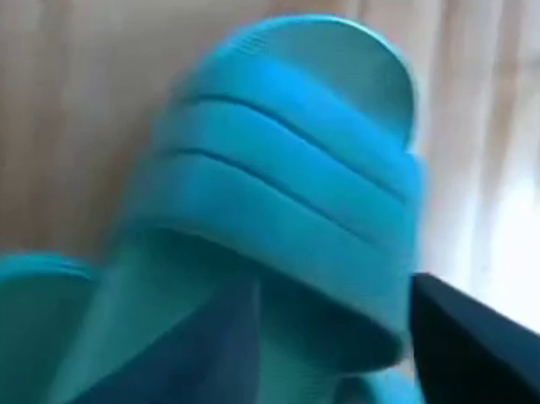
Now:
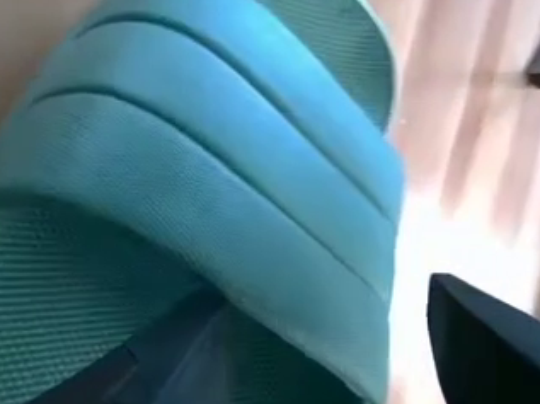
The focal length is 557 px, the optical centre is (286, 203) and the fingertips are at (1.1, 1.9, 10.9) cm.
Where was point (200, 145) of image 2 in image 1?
[262, 180]
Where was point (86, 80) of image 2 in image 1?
[183, 146]
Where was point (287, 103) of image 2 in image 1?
[321, 141]
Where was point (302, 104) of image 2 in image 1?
[333, 140]
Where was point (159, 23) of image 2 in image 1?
[220, 97]
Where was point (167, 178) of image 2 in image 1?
[242, 206]
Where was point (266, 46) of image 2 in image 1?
[302, 104]
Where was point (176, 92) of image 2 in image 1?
[242, 147]
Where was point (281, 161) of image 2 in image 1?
[322, 183]
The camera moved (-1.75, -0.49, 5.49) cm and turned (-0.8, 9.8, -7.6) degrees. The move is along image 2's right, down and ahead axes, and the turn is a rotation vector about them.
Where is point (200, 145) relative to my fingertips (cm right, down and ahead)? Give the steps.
Match in image 1: (262, 180)
Lens distortion: small
Without the rotation = (262, 180) rotated by (0.8, -9.8, 7.6) degrees = (169, 162)
Parallax in x = 169 - 200 = -31 px
Pixels from centre = 169 - 286 = -117 px
Depth = (focal length × move right - pixels from centre × move ahead) / parallax = (557 × (-1.75) - (-117) × 5.49) / (-31) = (-974.75 - (-642.33)) / (-31) = -332.42 / (-31) = 10.7 cm
Right of the camera = (x - centre x) × depth / focal length = (200 - 286) × 10.7 / 557 = -1.7 cm
Down from the camera = (y - centre y) × depth / focal length = (145 - 203) × 10.7 / 557 = -1.1 cm
From the fingertips = (right, down, depth) - fingertips = (-1.7, -1.1, 10.7) - (1.1, 1.9, 10.9) = (-2.8, -3.0, -0.2) cm
Between the fingers? no
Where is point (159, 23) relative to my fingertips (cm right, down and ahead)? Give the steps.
Match in image 1: (220, 97)
Lens distortion: small
Without the rotation = (220, 97) rotated by (0.8, -9.8, 7.6) degrees = (136, 71)
Parallax in y = 71 - 23 = 48 px
Pixels from centre = 71 - 203 = -132 px
Depth = (focal length × move down - pixels from centre × move ahead) / parallax = (557 × (-0.49) - (-132) × 5.49) / 48 = (-272.93 - (-724.68)) / 48 = 451.75 / 48 = 9.4 cm
Right of the camera = (x - centre x) × depth / focal length = (159 - 286) × 9.4 / 557 = -2.1 cm
Down from the camera = (y - centre y) × depth / focal length = (23 - 203) × 9.4 / 557 = -3.0 cm
From the fingertips = (right, down, depth) - fingertips = (-2.1, -3.0, 9.4) - (1.1, 1.9, 10.9) = (-3.2, -4.9, -1.5) cm
Between the fingers? no
